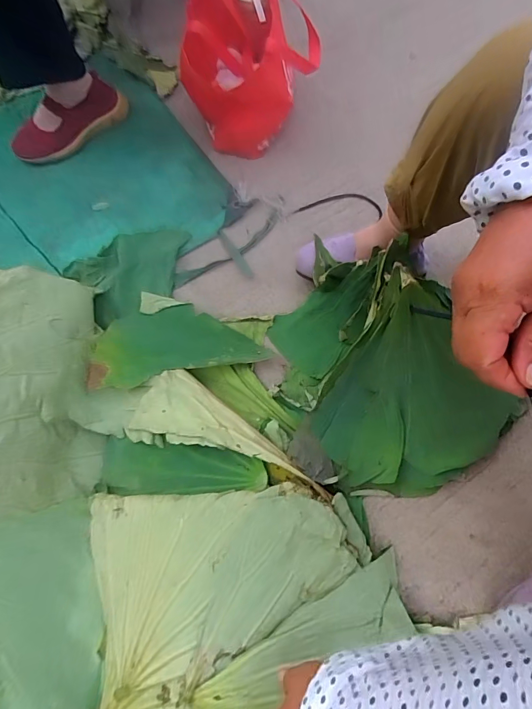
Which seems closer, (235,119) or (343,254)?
(343,254)

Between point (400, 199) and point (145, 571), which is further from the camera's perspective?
point (145, 571)

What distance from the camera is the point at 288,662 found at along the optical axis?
1.805 feet

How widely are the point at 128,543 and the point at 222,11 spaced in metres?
0.97

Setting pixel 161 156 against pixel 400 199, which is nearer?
pixel 400 199

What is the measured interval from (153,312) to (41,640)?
48.0 cm

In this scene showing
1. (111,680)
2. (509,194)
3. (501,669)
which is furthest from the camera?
(111,680)

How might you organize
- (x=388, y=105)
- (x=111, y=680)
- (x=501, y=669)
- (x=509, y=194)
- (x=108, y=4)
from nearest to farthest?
(x=509, y=194), (x=501, y=669), (x=111, y=680), (x=388, y=105), (x=108, y=4)

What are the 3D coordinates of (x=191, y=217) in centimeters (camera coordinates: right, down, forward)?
(-14.2, -29.4, 84.0)

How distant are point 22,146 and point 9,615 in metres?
0.87

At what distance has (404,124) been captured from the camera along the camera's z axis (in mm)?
887

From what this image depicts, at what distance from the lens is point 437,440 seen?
22.85 inches

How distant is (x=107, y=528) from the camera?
0.63m

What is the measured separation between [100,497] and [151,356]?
219 millimetres

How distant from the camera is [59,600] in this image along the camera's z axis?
0.63 meters

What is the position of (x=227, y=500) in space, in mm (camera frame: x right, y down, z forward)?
(-41, 198, 610)

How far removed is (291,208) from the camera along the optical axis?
0.80m

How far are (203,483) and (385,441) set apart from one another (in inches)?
11.10

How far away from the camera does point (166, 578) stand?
1.964ft

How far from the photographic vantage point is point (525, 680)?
23.2 centimetres

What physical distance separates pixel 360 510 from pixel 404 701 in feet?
1.08

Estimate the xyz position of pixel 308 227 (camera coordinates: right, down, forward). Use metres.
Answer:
(0.097, -0.268, 0.790)

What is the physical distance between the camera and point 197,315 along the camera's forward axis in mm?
772
